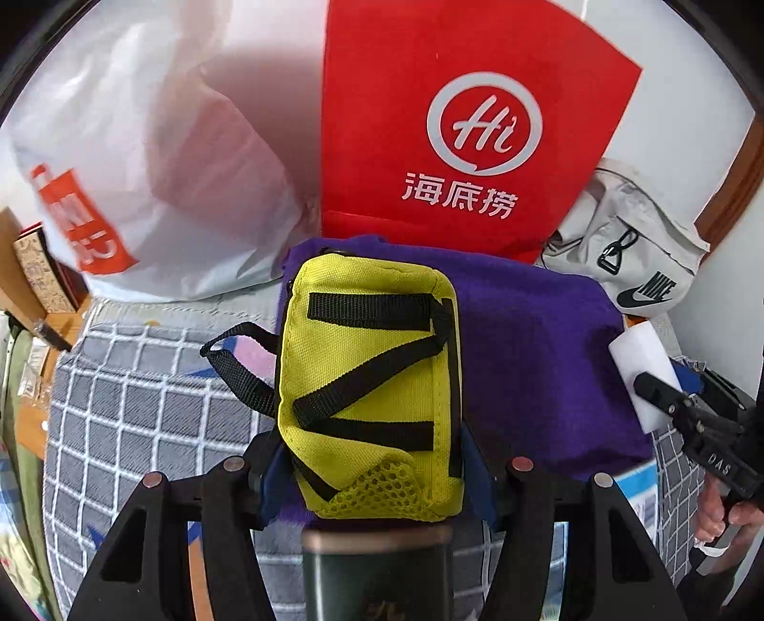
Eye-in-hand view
- Identify the yellow pouch and give its position relative to the camera as x, y, z in millimeters, using the axes x forward, y left, z up.
= (93, 2, -13)
